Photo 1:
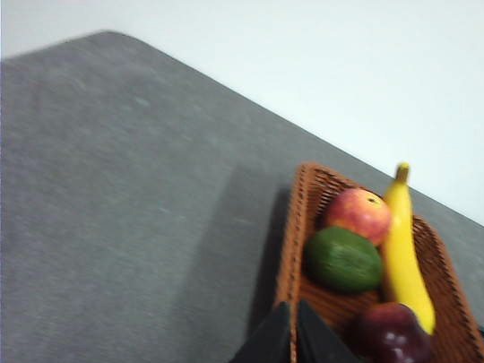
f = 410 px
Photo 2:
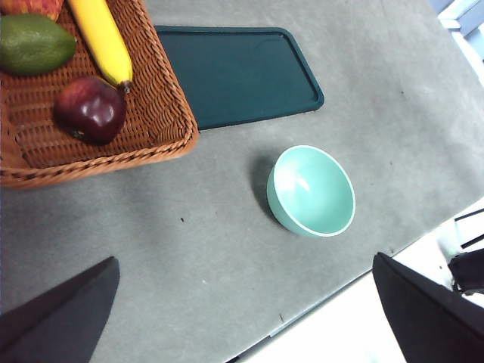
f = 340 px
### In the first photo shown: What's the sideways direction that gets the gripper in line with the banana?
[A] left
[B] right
[B]

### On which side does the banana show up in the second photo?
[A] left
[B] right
[A]

